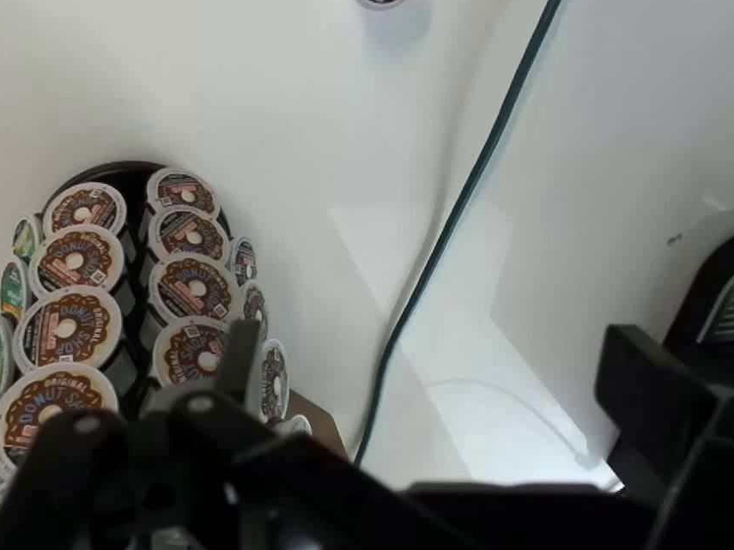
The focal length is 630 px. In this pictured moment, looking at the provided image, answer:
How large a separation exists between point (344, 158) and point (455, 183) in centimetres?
10.3

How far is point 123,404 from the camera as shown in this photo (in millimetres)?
266

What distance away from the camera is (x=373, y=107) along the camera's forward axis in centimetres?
48.3

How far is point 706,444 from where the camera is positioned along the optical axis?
10.3cm

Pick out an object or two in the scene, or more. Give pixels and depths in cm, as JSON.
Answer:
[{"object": "rack", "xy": [121, 172], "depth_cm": 42.6}]

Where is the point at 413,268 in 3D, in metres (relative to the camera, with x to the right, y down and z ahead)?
(0.041, -0.006, 0.580)

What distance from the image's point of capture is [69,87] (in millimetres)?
408

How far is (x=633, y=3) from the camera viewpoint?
0.504 metres

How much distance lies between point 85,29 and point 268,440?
38.7cm

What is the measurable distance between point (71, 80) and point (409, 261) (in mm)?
311

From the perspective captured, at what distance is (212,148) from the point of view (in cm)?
46.1

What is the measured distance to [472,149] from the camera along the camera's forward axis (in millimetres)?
531

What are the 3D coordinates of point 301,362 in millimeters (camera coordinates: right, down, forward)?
(-64, 85, 605)

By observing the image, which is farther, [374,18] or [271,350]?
[374,18]

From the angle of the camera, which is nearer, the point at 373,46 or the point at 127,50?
the point at 127,50

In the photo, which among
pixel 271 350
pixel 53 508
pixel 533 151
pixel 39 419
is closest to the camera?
pixel 53 508

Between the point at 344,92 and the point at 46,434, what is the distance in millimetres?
405

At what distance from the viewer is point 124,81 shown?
1.369ft
